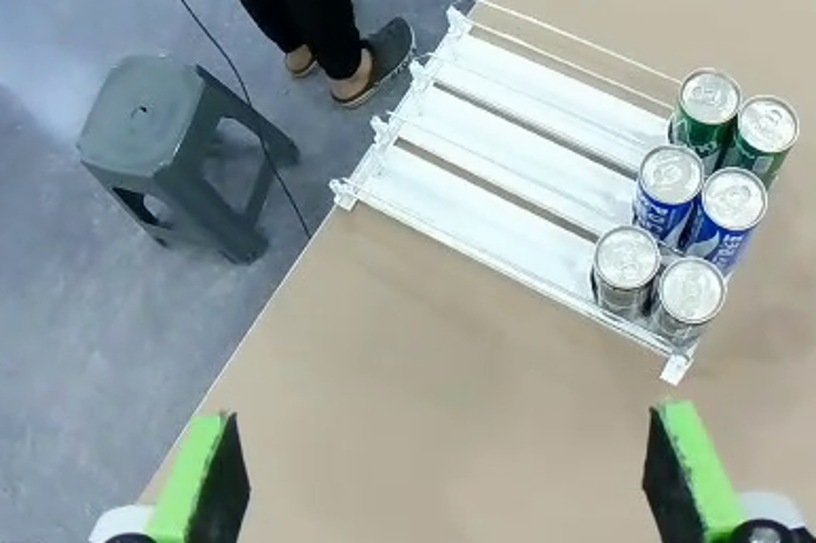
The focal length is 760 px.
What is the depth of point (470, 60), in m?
0.803
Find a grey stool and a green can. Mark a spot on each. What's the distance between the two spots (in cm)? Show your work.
Grey stool: at (144, 142), depth ≈ 139.7 cm
Green can: at (709, 96), depth ≈ 59.6 cm
Offset across the image ≈ 80.0 cm
Depth offset = 139.7 - 59.6 = 80.1 cm
Straight-line distance = √(offset across the image² + depth offset²) = √(80.0² + 80.1²) = 113.2 cm
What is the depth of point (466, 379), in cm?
68.3
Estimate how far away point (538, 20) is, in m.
0.815
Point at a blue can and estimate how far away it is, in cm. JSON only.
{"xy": [732, 206], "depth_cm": 55.8}
